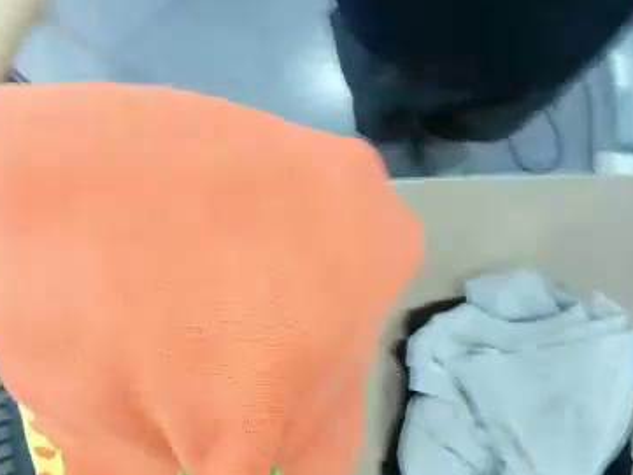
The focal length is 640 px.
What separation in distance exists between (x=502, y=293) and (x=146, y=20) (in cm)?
134.2

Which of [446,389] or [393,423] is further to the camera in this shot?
[393,423]

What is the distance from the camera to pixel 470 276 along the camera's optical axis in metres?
0.592

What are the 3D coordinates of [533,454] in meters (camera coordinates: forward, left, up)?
(0.465, -0.178, -0.167)

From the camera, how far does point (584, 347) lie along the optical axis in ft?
1.618

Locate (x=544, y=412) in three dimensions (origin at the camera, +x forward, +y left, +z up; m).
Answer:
(0.481, -0.189, -0.136)

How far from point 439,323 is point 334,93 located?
1.107m

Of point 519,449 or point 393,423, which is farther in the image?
point 393,423

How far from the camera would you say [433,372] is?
490mm

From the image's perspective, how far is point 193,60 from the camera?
1548 mm

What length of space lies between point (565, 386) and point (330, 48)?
123.6 cm

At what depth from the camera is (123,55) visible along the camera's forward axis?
1.548 m

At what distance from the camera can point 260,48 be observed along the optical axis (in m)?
1.556

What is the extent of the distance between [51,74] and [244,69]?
0.512 metres

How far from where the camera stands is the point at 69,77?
153.7 centimetres

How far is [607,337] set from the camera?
0.490m

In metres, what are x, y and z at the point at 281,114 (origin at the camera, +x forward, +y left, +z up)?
(1.533, 0.081, 0.301)

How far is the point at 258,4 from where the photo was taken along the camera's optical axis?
1573 mm

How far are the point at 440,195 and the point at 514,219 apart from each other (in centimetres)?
7.7

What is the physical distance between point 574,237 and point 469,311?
0.163 m

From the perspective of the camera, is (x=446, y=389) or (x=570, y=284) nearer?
(x=446, y=389)
